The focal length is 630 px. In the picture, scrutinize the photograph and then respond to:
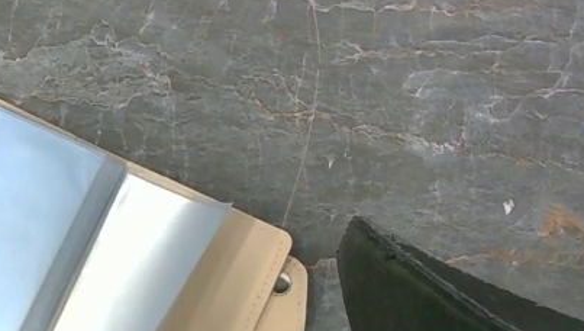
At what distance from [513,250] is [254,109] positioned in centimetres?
11.8

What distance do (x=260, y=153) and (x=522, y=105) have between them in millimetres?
112

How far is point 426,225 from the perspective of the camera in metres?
0.270

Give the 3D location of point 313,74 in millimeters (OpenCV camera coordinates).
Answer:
(8, -39, 278)

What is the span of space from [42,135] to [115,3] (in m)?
0.073

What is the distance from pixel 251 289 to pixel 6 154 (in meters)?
0.112

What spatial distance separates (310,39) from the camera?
11.08 inches

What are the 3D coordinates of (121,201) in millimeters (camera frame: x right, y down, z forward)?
(-69, 14, 246)

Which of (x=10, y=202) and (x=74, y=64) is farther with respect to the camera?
(x=74, y=64)

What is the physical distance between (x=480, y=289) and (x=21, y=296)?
0.596 feet

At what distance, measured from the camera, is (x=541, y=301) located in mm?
270

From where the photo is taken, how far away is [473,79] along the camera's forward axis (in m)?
0.286

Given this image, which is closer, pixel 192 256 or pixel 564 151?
pixel 192 256

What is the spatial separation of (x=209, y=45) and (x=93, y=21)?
54 millimetres

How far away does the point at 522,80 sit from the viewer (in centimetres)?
28.9

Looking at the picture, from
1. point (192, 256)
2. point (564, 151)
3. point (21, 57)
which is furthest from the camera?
point (564, 151)

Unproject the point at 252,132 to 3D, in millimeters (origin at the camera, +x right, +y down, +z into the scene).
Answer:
(-18, -14, 269)

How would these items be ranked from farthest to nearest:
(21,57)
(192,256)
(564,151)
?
(564,151), (21,57), (192,256)

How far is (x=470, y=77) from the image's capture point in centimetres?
28.6

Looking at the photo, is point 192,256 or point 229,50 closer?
point 192,256

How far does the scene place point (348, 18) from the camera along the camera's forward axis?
0.937 feet

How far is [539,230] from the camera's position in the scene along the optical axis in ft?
0.904

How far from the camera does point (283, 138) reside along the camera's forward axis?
0.888ft
